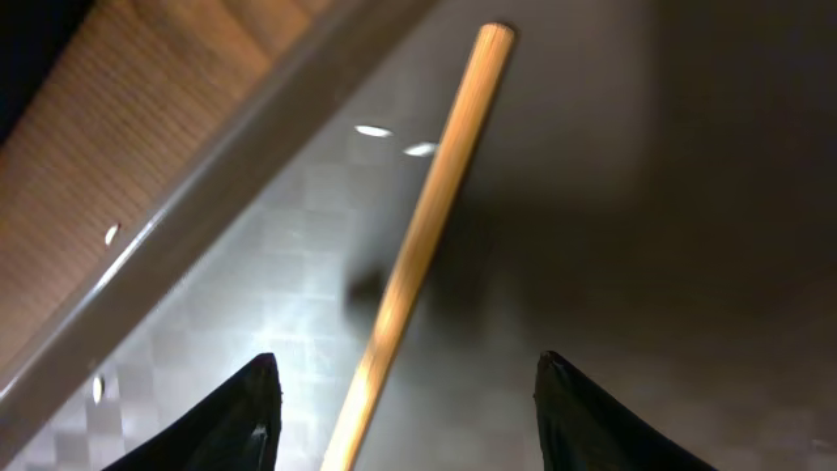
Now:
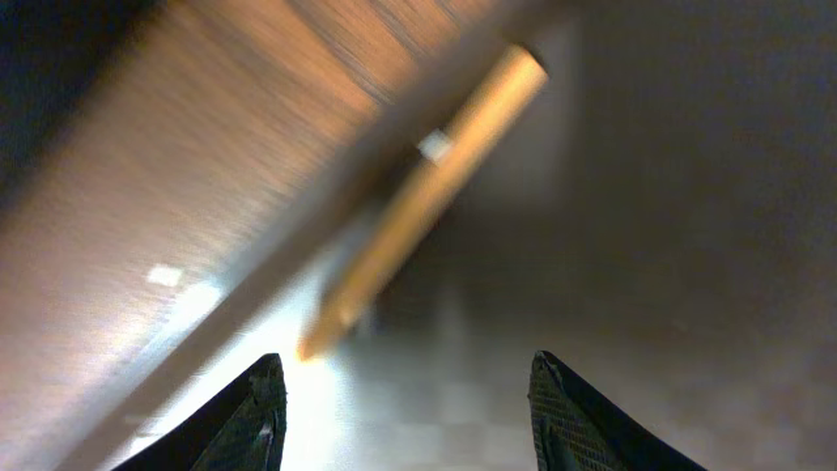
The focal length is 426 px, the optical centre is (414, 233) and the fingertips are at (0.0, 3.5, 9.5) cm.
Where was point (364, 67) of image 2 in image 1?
[271, 38]
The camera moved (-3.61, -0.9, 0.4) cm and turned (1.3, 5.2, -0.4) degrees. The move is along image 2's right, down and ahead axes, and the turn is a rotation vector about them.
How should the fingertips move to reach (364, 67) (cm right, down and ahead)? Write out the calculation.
Match in image 1: (271, 38)
Lens distortion: small
Corrected for the turn = (271, 38) rotated by (-1.3, -5.2, 0.4) degrees = (230, 42)
Disparity in x = 230 − 364 = -134 px
Pixels from centre = 230 − 414 = -184 px
Depth = (focal length × move right − pixels from centre × move ahead) / disparity = (426 × (-3.61) − (-184) × 0.4) / (-134) = (-1537.86 − (-73.6)) / (-134) = -1464.26 / (-134) = 10.9 cm
Right of the camera = (x − centre x) × depth / focal length = (364 − 414) × 10.9 / 426 = -1.3 cm
Down from the camera = (y − centre y) × depth / focal length = (67 − 233) × 10.9 / 426 = -4.2 cm
Offset = (right, down, depth) − fingertips = (-1.3, -4.2, 10.9) − (0.0, 3.5, 9.5) = (-1.3, -7.7, 1.4) cm
Is that point where the fingertips would close? no
